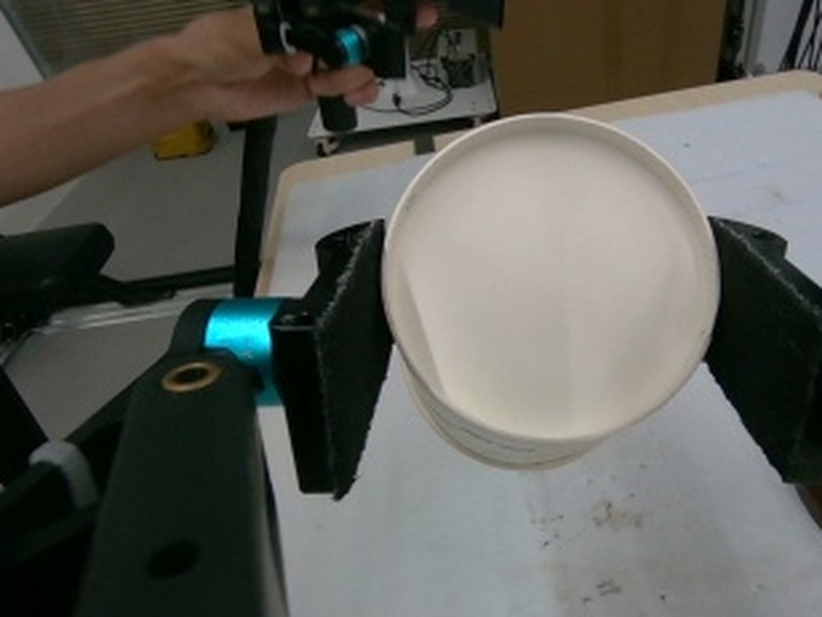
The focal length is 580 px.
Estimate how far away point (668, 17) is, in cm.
182.7
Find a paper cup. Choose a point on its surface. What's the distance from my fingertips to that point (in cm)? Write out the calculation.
Where the fingertips would meet: at (544, 329), depth ≈ 11.2 cm
Paper cup: at (551, 276), depth ≈ 10.4 cm
Ahead = object depth − fingertip depth = 10.4 − 11.2 = -0.8 cm
Right of the fingertips ≈ 0.1 cm
Down from the fingertips ≈ -1.0 cm
Total distance = √(ahead² + right² + down²) = √((-0.8)² + 0.1² + (-1.0)²) = 1.3 cm
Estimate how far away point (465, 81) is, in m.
2.238
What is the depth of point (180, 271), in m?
1.443
